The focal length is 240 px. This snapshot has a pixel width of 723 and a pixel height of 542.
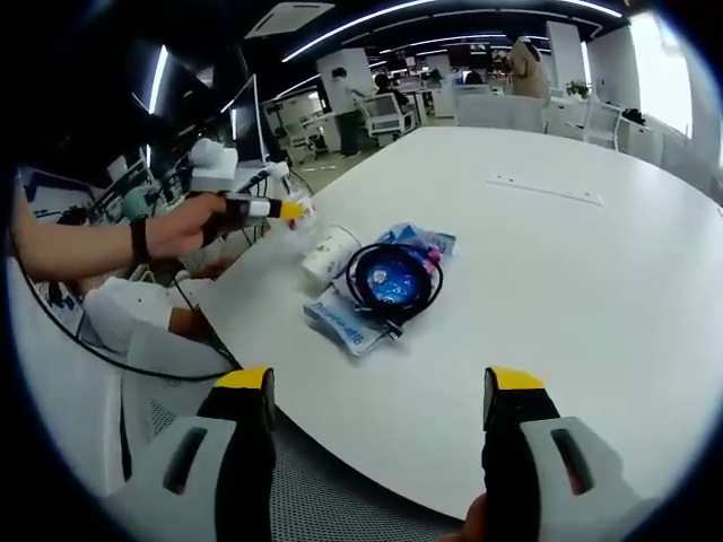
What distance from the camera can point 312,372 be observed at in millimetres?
258

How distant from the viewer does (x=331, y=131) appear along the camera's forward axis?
3.79 meters

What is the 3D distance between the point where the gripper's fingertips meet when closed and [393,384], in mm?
121

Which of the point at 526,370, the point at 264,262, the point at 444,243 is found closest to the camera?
the point at 526,370

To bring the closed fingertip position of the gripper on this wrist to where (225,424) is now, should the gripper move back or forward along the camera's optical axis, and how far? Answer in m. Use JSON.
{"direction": "back", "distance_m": 0.071}

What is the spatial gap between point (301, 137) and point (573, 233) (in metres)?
5.04

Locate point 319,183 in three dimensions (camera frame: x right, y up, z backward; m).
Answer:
(-0.721, 1.078, -3.001)

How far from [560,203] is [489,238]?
21.4 cm

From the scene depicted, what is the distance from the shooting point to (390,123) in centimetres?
264.3

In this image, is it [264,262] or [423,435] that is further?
[264,262]

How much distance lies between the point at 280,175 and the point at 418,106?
383.3cm

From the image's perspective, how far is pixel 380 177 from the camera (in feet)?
2.10

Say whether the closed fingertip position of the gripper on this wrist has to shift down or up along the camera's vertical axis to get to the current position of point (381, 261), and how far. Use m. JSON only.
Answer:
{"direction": "up", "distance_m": 0.059}

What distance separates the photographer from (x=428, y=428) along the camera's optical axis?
181 millimetres

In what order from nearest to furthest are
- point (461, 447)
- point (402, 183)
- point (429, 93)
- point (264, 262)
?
1. point (461, 447)
2. point (264, 262)
3. point (402, 183)
4. point (429, 93)

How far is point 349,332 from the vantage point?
27.1 centimetres

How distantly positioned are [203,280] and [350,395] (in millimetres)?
748

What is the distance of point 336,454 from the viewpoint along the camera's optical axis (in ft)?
0.58

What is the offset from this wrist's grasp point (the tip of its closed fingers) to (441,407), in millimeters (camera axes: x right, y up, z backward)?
(54, -82, -67)

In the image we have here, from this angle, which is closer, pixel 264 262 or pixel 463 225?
pixel 463 225

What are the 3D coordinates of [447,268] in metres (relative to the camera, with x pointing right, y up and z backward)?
(0.106, -0.005, -0.328)

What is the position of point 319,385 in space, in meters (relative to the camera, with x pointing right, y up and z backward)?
(-0.062, -0.138, -0.242)

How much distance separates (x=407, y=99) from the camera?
2.67 m

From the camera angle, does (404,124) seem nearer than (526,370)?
No

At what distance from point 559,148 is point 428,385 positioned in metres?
0.89

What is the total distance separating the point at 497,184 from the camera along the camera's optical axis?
1.533 ft

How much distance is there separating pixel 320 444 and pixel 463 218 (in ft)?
1.33
